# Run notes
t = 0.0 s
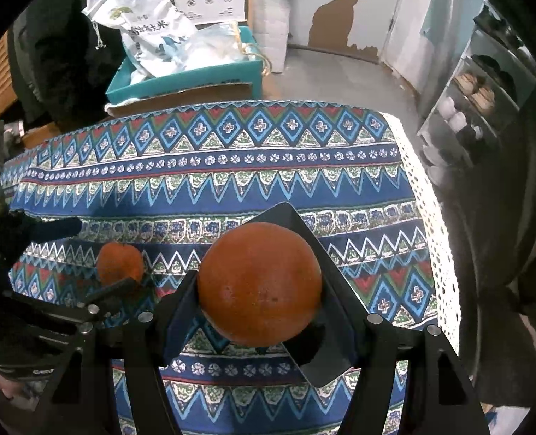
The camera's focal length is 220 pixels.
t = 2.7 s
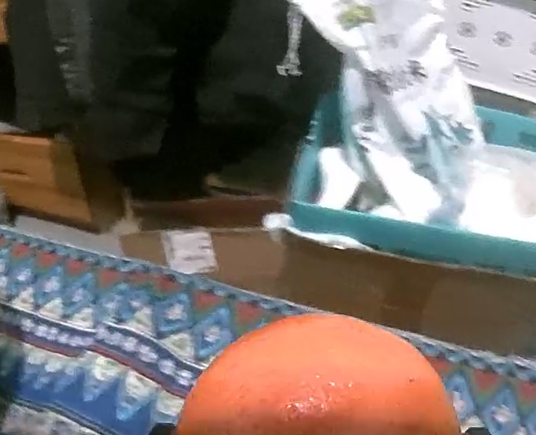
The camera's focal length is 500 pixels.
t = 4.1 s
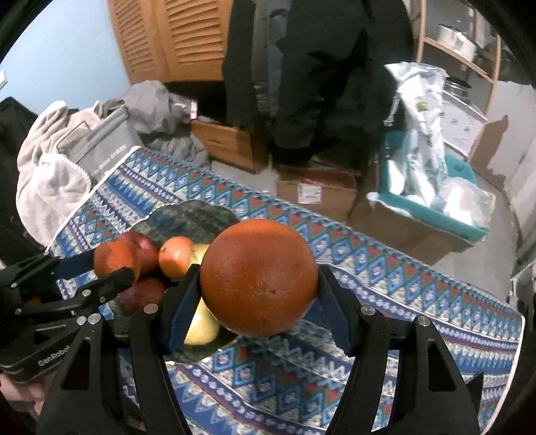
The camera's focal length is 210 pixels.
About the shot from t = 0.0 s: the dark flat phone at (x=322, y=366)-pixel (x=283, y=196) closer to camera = The dark flat phone at (x=322, y=366)
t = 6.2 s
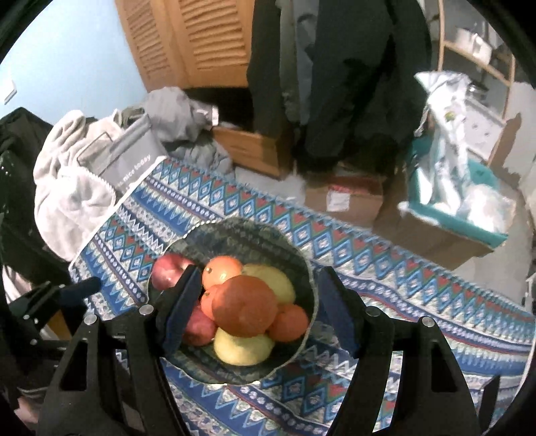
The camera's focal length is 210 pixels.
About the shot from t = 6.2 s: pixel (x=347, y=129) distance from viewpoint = 0.458 metres
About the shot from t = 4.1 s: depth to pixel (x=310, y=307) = 0.104 metres
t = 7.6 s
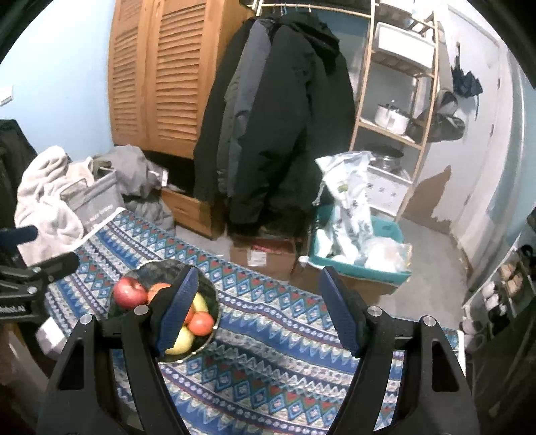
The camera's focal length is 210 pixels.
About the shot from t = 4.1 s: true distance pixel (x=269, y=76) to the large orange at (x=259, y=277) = 0.485 metres
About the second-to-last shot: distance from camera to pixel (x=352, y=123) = 0.468 metres
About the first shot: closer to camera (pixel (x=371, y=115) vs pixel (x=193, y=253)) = Pixel (x=193, y=253)
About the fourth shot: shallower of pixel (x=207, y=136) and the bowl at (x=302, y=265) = The bowl at (x=302, y=265)
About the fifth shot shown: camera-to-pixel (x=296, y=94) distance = 0.510 metres
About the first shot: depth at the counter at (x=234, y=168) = 0.227 metres
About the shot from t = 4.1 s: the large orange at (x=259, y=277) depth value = 0.093 metres
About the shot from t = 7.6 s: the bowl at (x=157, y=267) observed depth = 0.431 metres
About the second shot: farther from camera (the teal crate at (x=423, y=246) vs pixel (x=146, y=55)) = Pixel (x=146, y=55)
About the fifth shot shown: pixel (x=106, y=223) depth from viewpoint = 0.524 metres
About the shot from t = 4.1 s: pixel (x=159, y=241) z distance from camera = 0.320 metres
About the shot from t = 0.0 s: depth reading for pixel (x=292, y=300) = 0.093 metres
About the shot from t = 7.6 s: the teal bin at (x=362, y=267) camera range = 0.538 metres
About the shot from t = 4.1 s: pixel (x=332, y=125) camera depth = 0.508 metres
